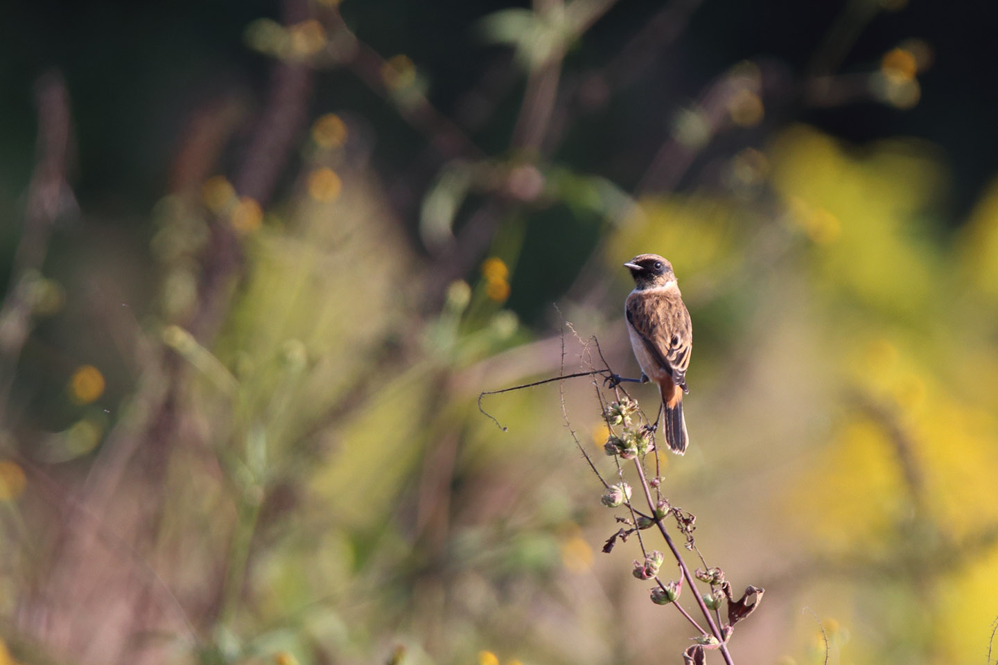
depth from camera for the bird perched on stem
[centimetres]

92.4

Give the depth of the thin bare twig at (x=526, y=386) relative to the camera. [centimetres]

76.4

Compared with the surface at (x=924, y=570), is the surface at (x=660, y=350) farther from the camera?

No

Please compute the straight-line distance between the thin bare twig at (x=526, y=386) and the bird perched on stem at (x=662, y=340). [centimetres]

18.5

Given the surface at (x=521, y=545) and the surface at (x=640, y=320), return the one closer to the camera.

surface at (x=640, y=320)

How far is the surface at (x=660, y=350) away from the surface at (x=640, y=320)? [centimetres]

2.6

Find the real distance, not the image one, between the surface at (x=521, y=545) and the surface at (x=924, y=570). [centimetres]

32.5

